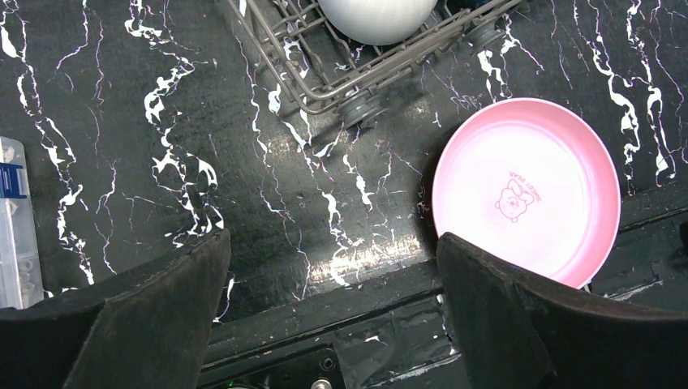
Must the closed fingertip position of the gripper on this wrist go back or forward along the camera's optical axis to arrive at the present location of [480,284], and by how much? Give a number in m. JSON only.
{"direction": "back", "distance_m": 0.044}

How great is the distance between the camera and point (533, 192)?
0.36m

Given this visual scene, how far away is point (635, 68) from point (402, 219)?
0.32 metres

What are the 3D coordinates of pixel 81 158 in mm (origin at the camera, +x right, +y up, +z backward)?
(-221, 34, -300)

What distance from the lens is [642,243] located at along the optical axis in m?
0.38

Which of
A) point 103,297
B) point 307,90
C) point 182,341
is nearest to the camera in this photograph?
point 103,297

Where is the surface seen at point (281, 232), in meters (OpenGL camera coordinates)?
(-0.052, -0.032, -0.324)

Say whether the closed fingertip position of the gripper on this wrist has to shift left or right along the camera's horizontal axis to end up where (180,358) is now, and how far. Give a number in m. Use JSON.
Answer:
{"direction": "left", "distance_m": 0.045}

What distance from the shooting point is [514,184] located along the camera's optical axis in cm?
35.5

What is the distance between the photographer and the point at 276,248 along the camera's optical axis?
32.3 centimetres

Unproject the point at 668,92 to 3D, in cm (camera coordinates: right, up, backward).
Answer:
(37.4, 11.9, -39.3)

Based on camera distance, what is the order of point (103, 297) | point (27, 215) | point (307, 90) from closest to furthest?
point (103, 297), point (307, 90), point (27, 215)

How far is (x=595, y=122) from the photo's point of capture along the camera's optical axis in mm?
377

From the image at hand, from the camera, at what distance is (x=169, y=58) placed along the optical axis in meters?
0.31

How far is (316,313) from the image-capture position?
0.33m

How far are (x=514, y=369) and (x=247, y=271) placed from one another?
265 millimetres

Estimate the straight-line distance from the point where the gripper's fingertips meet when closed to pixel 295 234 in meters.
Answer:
0.18

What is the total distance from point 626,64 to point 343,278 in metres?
0.39

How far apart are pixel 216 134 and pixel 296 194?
0.09 meters

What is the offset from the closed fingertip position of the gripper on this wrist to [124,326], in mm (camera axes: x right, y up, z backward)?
(-45, -11, 72)

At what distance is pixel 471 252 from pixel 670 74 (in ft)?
1.52

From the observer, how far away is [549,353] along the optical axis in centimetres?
7.2

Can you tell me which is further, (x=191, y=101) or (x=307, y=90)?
(x=191, y=101)

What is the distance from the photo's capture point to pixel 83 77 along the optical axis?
30.2 centimetres

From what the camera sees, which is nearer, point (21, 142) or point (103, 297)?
point (103, 297)

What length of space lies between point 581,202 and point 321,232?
0.27 metres

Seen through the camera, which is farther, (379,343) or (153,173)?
(379,343)
